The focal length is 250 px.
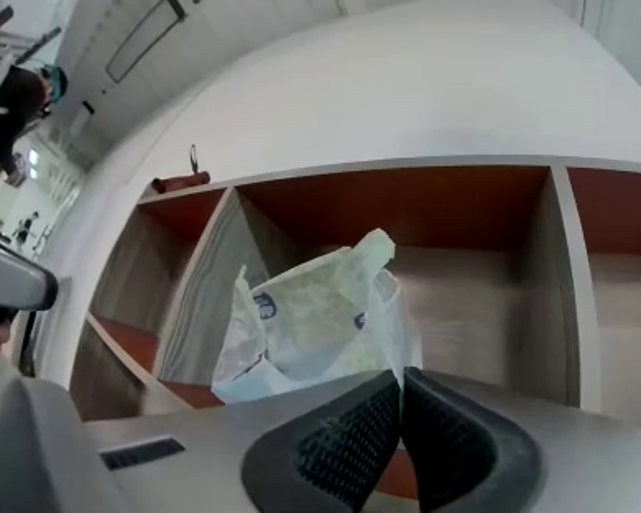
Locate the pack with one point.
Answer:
(306, 318)

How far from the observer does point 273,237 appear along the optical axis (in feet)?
1.108

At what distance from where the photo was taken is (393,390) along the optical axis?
0.097m

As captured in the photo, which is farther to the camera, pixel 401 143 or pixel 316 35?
pixel 316 35

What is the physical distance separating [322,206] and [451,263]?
15.9cm

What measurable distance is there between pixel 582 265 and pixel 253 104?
97.0 centimetres

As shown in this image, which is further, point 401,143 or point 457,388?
point 401,143

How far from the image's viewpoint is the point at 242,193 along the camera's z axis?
0.291 metres

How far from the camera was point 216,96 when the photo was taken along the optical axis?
115.4 centimetres

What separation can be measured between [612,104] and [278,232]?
64.8cm

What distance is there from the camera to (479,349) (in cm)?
20.7

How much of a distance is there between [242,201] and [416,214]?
19.7 cm

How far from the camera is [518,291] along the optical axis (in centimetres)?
20.4

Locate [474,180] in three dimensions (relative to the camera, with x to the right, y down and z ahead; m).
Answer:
(0.114, -0.059, 0.158)

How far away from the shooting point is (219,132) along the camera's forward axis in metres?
0.808

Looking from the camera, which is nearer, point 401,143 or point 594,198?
point 594,198

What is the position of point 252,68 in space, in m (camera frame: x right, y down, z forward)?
(-0.417, -0.967, 1.154)

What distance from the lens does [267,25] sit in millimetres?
1334
